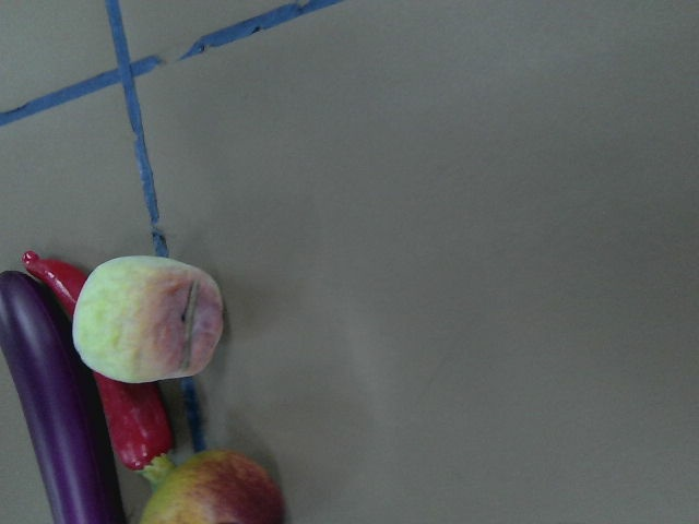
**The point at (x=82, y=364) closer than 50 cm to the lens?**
yes

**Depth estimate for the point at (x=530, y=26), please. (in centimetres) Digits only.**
27

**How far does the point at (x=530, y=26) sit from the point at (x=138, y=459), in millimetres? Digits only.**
341

